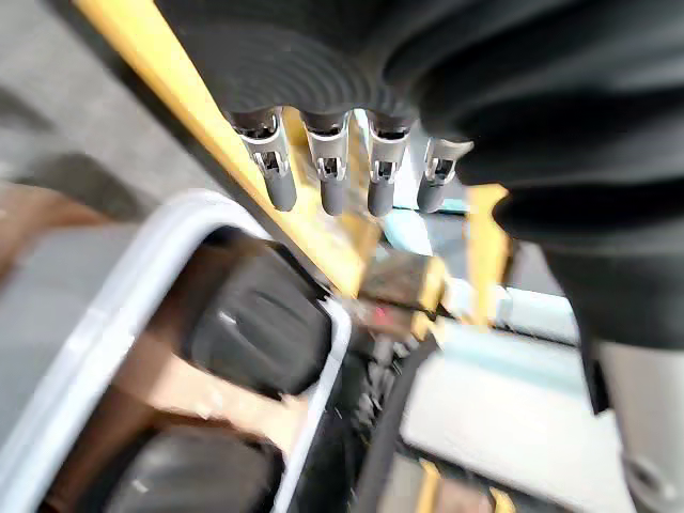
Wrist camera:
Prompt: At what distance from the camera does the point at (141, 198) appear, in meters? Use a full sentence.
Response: Seen from the camera, the point at (141, 198) lies at a depth of 0.737 metres.

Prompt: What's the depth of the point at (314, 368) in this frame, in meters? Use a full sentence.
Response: Judging by eye, the point at (314, 368) is 0.470 metres from the camera.

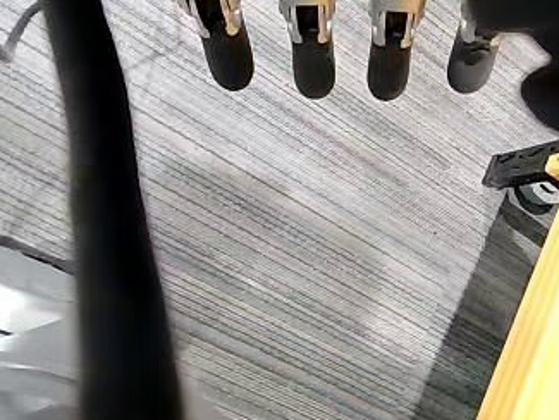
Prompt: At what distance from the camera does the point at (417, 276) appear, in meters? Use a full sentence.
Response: Seen from the camera, the point at (417, 276) lies at a depth of 0.699 metres.

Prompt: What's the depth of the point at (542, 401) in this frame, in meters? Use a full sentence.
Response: Judging by eye, the point at (542, 401) is 0.502 metres from the camera.

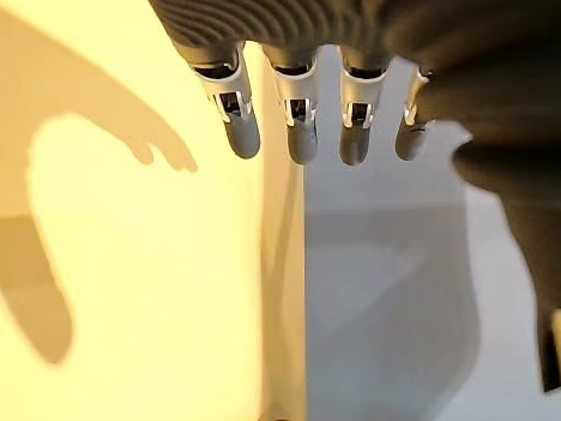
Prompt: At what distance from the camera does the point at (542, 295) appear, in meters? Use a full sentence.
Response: Seen from the camera, the point at (542, 295) lies at a depth of 0.067 metres.

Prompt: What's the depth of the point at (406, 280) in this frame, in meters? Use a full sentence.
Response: Judging by eye, the point at (406, 280) is 0.737 metres from the camera.

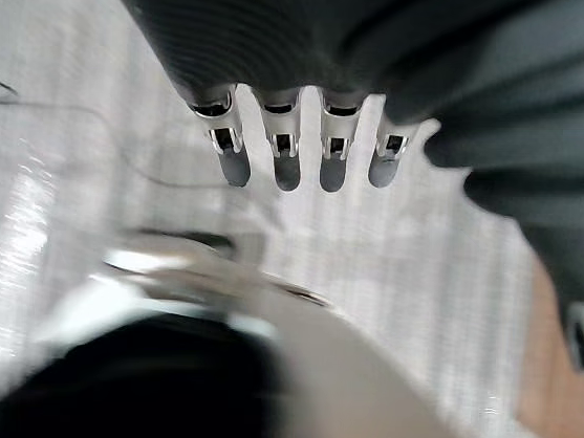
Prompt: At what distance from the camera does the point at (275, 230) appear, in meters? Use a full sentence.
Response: Seen from the camera, the point at (275, 230) lies at a depth of 0.620 metres.

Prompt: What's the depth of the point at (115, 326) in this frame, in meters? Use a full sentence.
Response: Judging by eye, the point at (115, 326) is 0.245 metres from the camera.

